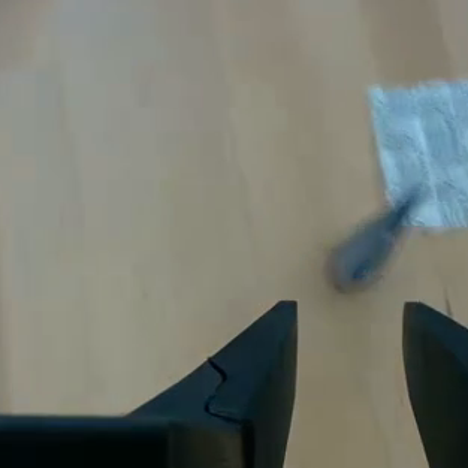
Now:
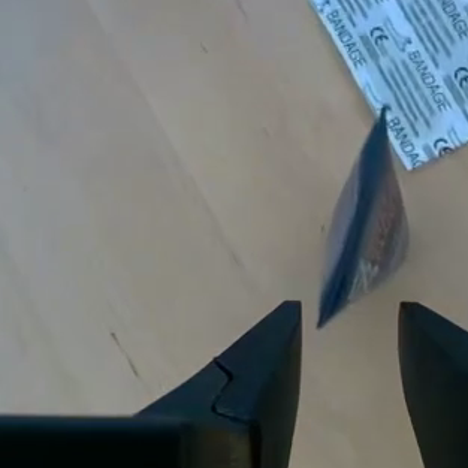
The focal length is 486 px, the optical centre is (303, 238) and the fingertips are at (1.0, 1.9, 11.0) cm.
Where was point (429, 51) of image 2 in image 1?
[432, 162]
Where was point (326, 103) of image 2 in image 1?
[354, 169]
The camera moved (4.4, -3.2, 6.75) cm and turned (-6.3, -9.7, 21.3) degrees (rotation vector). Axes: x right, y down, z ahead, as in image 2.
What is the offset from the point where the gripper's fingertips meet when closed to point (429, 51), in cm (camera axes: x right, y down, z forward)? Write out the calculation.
Match in image 1: (432, 162)
Lens distortion: small
With the camera's turn undone = (432, 162) rotated by (6.3, 9.7, -21.3) degrees = (477, 39)
Disparity in x = 477 − 429 = 48 px
Pixels from centre = 477 − 303 = 174 px
Depth = (focal length × move right − pixels from centre × move ahead) / disparity = (486 × 4.4 − 174 × 6.75) / 48 = (2138.4 − 1174.5) / 48 = 963.9 / 48 = 20.1 cm
Right of the camera = (x − centre x) × depth / focal length = (429 − 303) × 20.1 / 486 = 5.2 cm
Down from the camera = (y − centre y) × depth / focal length = (51 − 238) × 20.1 / 486 = -7.7 cm
From the fingertips = (right, down, depth) − fingertips = (5.2, -7.7, 20.1) − (1.0, 1.9, 11.0) = (4.2, -9.6, 9.1) cm
Is that point where the fingertips would close? no
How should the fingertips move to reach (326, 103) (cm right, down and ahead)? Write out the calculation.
Match in image 1: (354, 169)
Lens distortion: small
With the camera's turn undone = (354, 169) rotated by (6.3, 9.7, -21.3) degrees = (399, 81)
Disparity in x = 399 − 326 = 73 px
Pixels from centre = 399 − 303 = 96 px
Depth = (focal length × move right − pixels from centre × move ahead) / disparity = (486 × 4.4 − 96 × 6.75) / 73 = (2138.4 − 648) / 73 = 1490.4 / 73 = 20.4 cm
Right of the camera = (x − centre x) × depth / focal length = (326 − 303) × 20.4 / 486 = 1.0 cm
Down from the camera = (y − centre y) × depth / focal length = (103 − 238) × 20.4 / 486 = -5.7 cm
From the fingertips = (right, down, depth) − fingertips = (1.0, -5.7, 20.4) − (1.0, 1.9, 11.0) = (0.0, -7.6, 9.4) cm
Is that point where the fingertips would close? no
